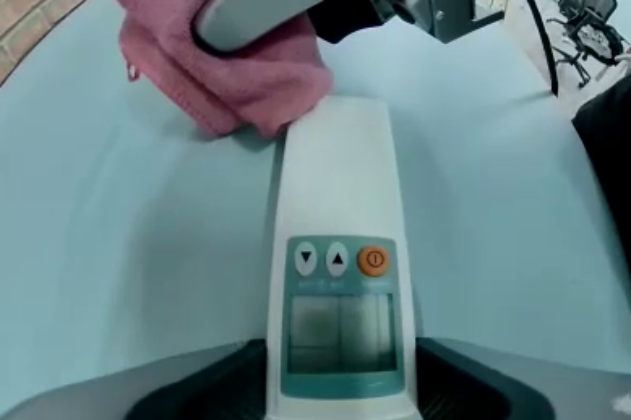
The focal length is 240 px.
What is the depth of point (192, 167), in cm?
13.1
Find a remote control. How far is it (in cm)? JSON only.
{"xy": [338, 234], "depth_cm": 10.6}
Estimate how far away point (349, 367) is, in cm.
8.4
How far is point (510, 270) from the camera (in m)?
0.130
